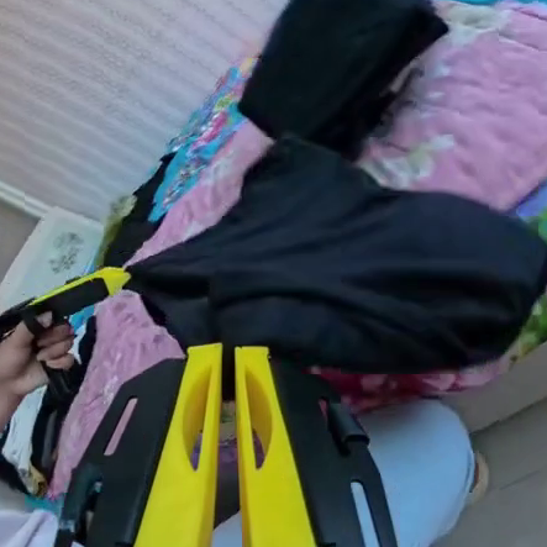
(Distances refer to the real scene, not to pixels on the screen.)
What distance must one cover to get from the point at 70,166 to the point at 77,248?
2.003 ft

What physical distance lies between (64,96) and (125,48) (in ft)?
1.663

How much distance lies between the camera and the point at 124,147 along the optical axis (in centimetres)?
219.4

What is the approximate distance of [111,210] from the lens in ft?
6.150

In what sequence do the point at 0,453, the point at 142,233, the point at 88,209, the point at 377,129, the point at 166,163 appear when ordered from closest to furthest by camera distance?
the point at 377,129, the point at 0,453, the point at 142,233, the point at 166,163, the point at 88,209

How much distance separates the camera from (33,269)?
187.1 centimetres

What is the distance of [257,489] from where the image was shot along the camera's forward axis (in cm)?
6.2

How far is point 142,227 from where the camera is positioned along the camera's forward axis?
4.795 feet

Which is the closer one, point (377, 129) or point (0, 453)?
point (377, 129)

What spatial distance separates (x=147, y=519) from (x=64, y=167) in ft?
8.905

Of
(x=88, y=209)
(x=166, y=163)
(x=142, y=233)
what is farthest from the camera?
(x=88, y=209)

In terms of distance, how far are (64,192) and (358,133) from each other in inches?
98.12

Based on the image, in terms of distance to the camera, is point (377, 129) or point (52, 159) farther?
point (52, 159)

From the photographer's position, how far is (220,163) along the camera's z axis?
1.009m

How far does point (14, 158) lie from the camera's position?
204.1cm

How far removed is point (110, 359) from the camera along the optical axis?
3.066 ft

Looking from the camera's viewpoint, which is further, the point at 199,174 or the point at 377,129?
the point at 199,174

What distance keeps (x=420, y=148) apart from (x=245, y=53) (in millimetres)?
1806

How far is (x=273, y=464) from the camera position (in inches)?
2.68

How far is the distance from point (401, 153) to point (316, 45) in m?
0.207

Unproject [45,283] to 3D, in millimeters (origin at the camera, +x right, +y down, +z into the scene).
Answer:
(-1405, 7, 1857)

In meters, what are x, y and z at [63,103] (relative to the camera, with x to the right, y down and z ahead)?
(-1.306, -1.189, 1.907)

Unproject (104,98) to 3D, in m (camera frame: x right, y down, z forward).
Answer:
(-1.027, -1.178, 1.955)
